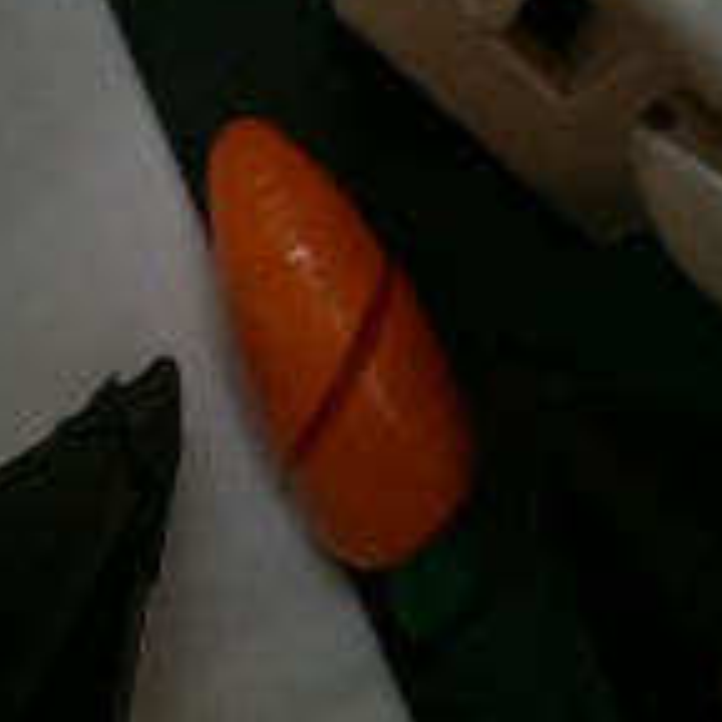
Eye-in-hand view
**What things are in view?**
Toy carrot, dark gripper fingers, whitish sheet, dark surface, beige object

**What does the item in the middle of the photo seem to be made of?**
It seems to be made of shiny, hard plastic.

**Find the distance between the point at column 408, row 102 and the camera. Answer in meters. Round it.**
0.18

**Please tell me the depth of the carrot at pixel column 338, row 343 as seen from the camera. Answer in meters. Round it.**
0.14

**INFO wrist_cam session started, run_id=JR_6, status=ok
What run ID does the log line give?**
The run ID is JR_6.

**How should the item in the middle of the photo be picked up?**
Grip it gently across its narrower width, since its smooth, rounded surface could slip.

